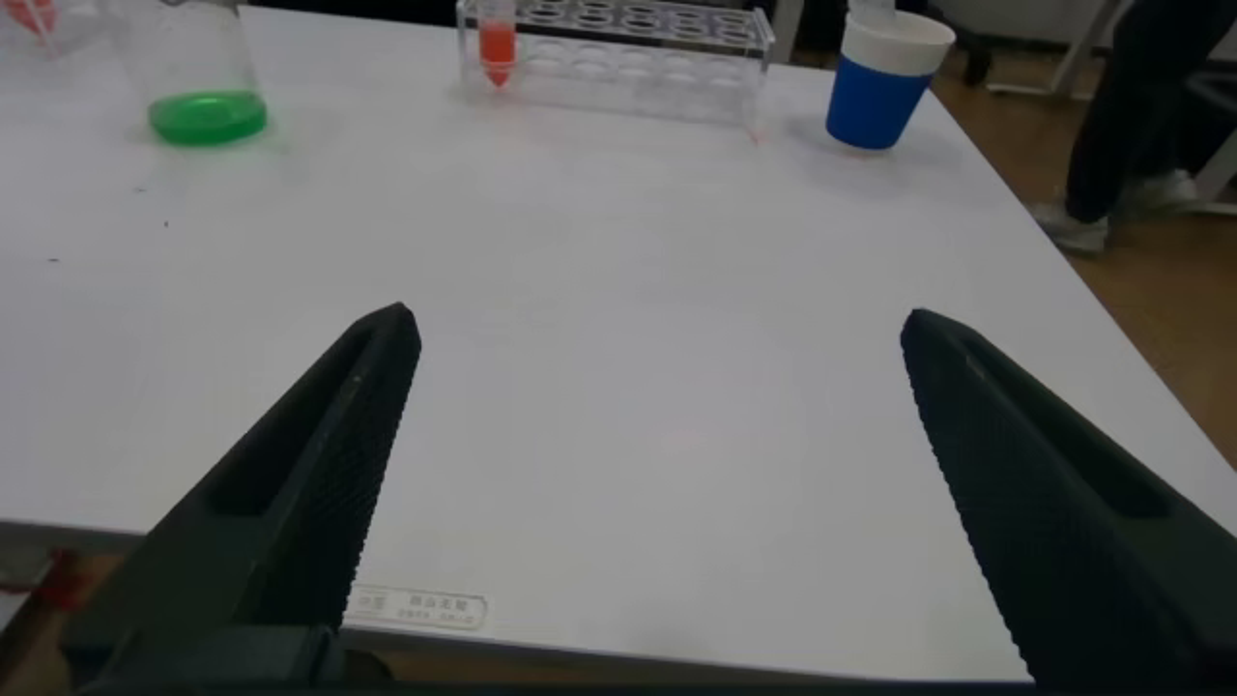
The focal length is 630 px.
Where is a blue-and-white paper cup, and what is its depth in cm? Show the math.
Pixel: (895, 49)
Edges: (838, 71), (925, 88)
Apparent span = √((925 - 838)² + (88 - 71)²) = 89 px
Actual span ≈ 6.4 cm
Depth = focal length × actual span / apparent span = 630 × 6.4 / 89 = 45.3 cm
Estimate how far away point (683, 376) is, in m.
0.31
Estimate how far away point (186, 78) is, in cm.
39.4
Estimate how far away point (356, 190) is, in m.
0.40
